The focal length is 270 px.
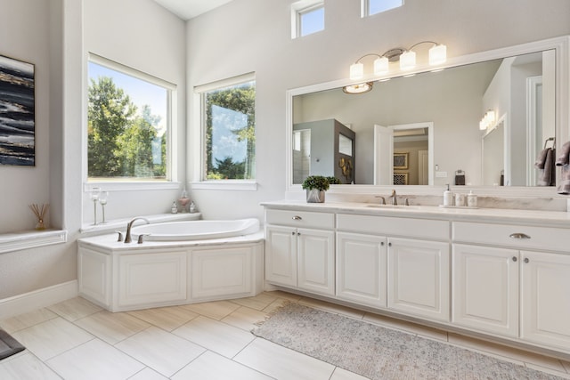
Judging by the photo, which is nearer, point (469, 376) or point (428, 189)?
point (469, 376)

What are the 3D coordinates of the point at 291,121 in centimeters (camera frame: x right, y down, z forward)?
(7, -77, 302)

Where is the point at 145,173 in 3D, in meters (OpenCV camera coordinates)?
(-1.79, -0.21, 3.46)

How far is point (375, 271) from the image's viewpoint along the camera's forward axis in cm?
204

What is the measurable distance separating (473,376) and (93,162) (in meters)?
3.66

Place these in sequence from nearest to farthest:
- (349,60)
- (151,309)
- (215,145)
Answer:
(151,309)
(349,60)
(215,145)

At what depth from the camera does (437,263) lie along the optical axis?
72.1 inches

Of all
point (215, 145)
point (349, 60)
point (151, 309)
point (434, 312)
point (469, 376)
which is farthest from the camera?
point (215, 145)

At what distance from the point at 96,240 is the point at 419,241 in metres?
2.71

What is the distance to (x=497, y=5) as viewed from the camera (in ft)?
6.92

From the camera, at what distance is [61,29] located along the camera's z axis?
7.90 ft

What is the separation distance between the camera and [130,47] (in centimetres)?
317

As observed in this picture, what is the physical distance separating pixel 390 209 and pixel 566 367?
4.25 ft

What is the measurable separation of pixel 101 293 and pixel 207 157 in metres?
2.11

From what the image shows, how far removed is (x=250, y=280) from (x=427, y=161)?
191cm

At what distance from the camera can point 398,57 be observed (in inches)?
96.6

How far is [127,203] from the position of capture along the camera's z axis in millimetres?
3195

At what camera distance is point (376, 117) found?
260 cm

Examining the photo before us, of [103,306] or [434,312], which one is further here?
[103,306]

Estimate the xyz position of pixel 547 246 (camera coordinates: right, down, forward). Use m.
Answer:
(1.51, 0.33, 1.55)

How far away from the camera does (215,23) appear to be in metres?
3.54

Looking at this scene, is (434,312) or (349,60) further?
(349,60)

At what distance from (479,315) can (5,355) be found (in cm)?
292
